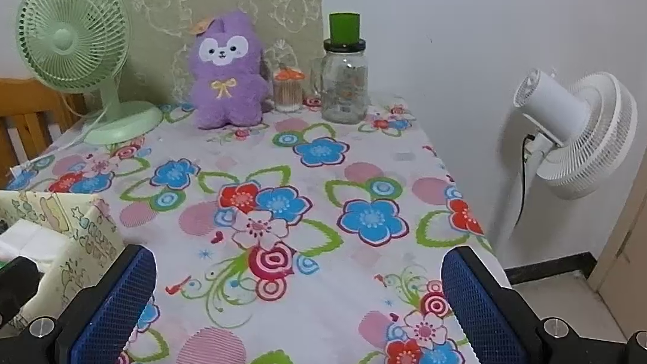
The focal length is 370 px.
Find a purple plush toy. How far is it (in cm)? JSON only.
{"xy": [228, 89], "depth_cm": 63.3}
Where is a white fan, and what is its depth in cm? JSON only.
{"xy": [585, 121], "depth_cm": 58.0}
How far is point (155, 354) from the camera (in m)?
0.261
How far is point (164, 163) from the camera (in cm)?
55.0
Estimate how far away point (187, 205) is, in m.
0.454
